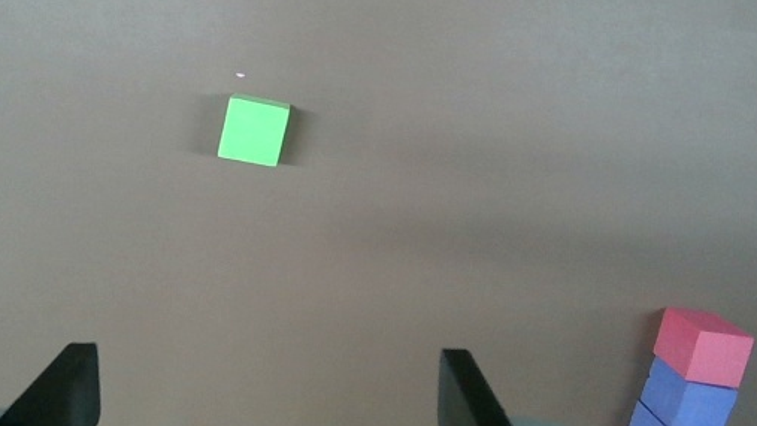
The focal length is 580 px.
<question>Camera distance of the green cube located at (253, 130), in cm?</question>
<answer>Approximately 57.2 cm.</answer>
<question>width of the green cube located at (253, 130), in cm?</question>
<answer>Somewhere near 5.9 cm.</answer>
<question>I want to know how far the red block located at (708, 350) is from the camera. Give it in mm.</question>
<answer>I'd estimate 614 mm.</answer>
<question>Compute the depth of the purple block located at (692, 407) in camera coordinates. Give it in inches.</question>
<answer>24.8 in, roughly.</answer>
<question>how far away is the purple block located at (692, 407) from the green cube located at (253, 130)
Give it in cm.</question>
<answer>I get 56.6 cm.</answer>
